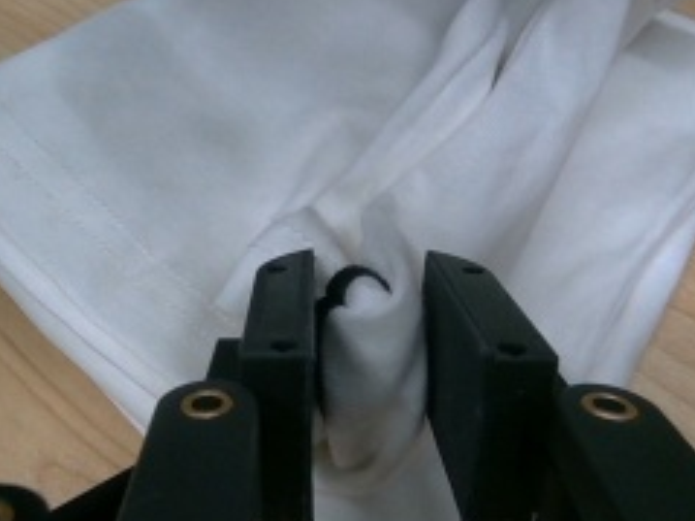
The distance between the lens and point [161, 4] is 7.1 inches.
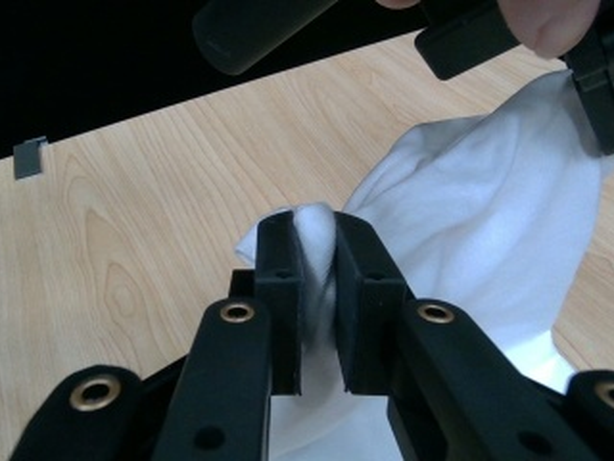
The distance between the lens and point [578, 354] is 9.8 inches.
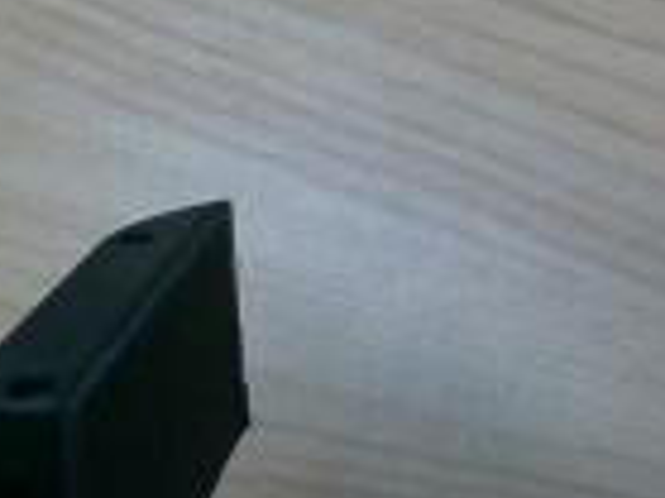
The distance between the lens and point [638, 337] is 4.7 inches.
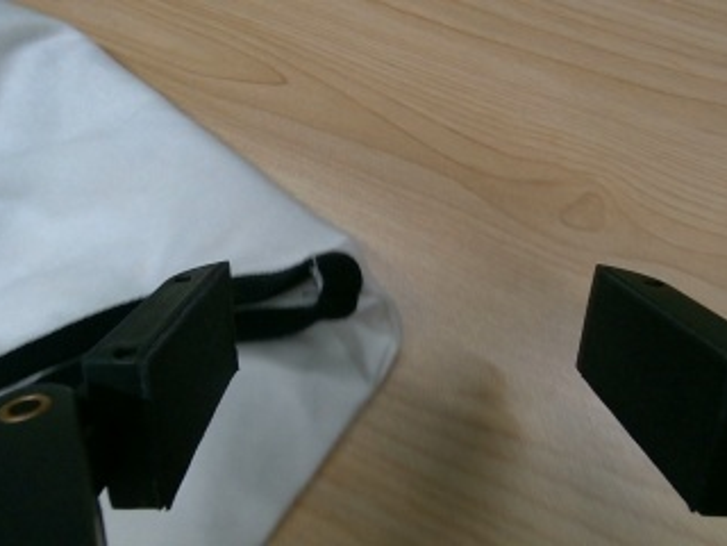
The distance between the lens and point [132, 360] is 2.5 inches.
